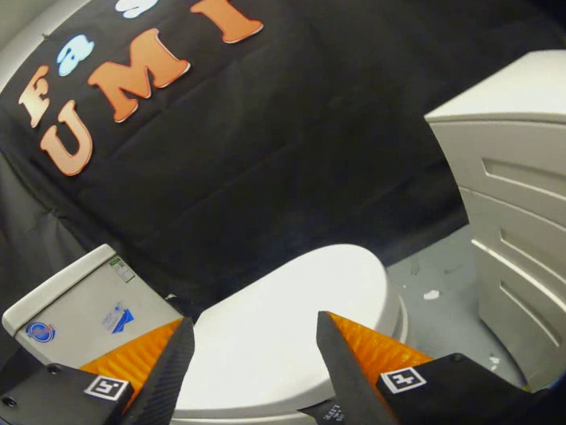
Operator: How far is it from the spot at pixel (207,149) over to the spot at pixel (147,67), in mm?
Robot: 513 millimetres
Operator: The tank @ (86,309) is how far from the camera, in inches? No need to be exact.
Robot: 15 inches
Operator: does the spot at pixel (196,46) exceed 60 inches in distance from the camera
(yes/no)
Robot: No
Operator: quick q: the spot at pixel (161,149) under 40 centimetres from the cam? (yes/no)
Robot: No
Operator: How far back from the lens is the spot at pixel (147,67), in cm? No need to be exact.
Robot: 82 centimetres
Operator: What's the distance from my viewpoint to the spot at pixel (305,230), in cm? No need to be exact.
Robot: 111 centimetres
